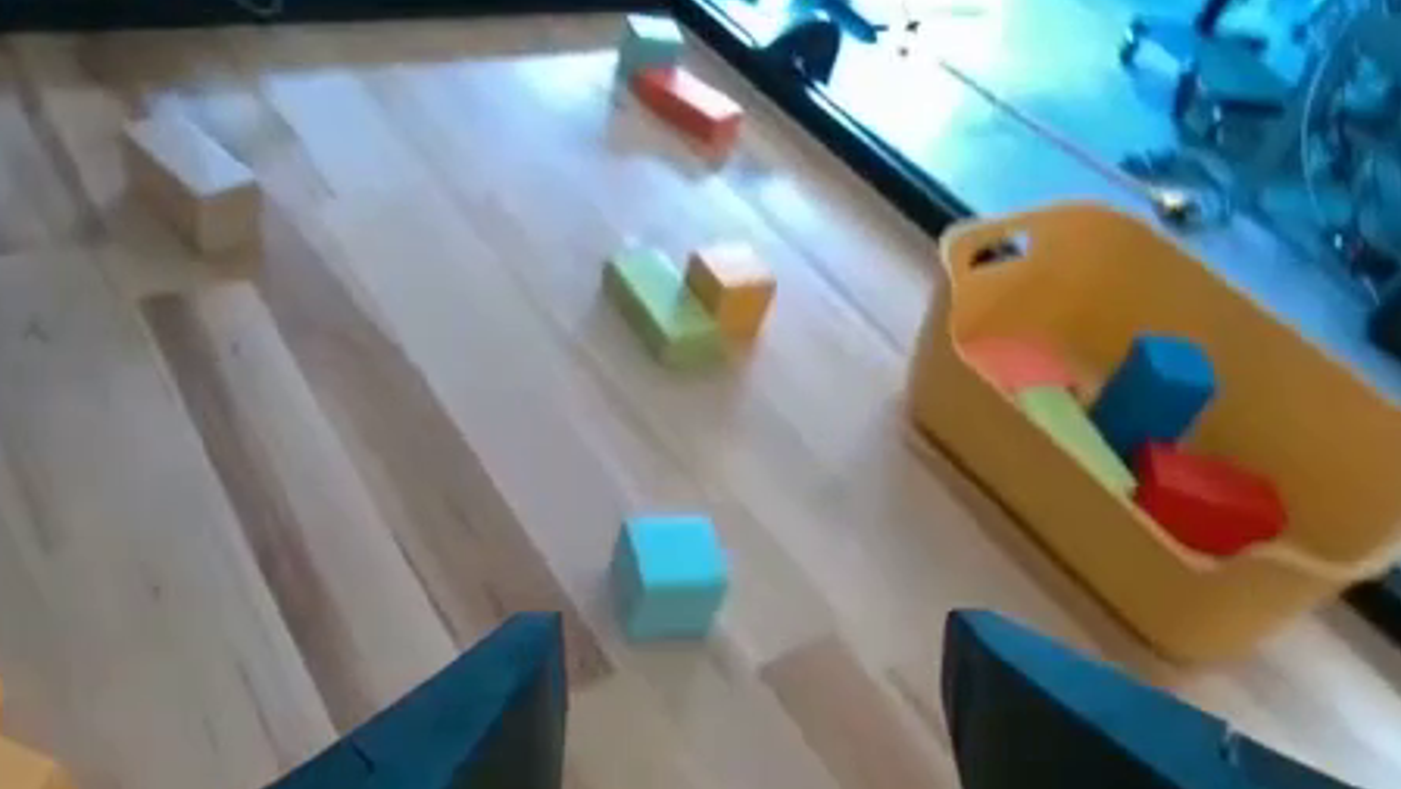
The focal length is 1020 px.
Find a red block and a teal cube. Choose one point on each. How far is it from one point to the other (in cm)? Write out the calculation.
Red block: pixel (1209, 500), depth ≈ 41.8 cm
Teal cube: pixel (669, 566), depth ≈ 32.9 cm
Gap across the image ≈ 22.4 cm
Depth gap = 41.8 − 32.9 = 8.9 cm
Total distance = √(gap across the image² + depth gap²) = √(22.4² + 8.9²) = 24.1 cm
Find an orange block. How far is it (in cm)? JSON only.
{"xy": [669, 88], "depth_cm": 59.7}
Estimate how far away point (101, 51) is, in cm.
50.4
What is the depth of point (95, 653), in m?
0.292
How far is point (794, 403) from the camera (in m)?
0.449
